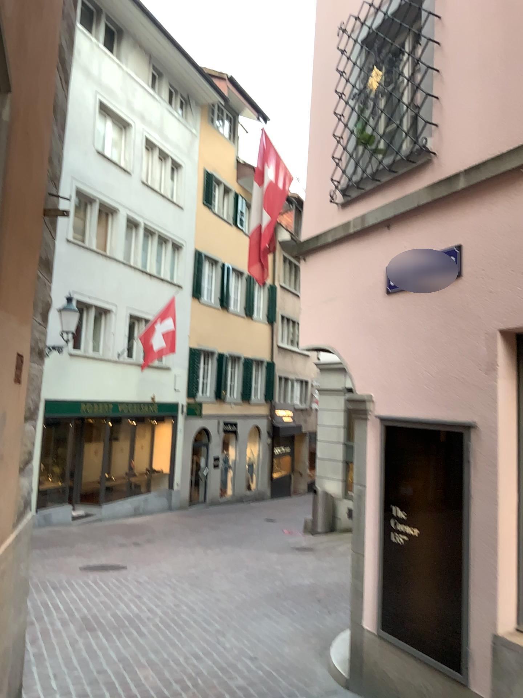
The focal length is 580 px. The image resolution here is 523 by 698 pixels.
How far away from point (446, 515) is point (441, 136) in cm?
256

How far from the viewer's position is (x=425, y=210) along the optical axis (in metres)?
4.17

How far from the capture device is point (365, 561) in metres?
4.46

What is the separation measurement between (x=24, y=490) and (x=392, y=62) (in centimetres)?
402

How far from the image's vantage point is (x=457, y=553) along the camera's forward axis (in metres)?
3.61

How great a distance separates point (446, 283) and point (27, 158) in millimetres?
2684

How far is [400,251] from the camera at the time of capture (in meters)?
4.38

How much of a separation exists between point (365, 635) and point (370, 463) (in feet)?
4.20

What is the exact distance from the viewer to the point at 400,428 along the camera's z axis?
4203 millimetres

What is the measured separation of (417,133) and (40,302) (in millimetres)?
2948

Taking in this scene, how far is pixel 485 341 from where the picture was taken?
3572 millimetres

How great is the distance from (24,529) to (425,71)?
158 inches

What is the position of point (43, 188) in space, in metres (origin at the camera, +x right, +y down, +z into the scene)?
(-0.97, -0.70, 2.58)

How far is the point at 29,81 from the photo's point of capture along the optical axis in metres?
2.40

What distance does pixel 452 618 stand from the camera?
3.63 m

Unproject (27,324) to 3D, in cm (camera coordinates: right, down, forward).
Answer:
(-114, -11, 283)

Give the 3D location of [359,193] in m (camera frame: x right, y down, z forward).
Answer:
(0.80, -1.26, 4.81)

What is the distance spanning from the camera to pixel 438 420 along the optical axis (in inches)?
151
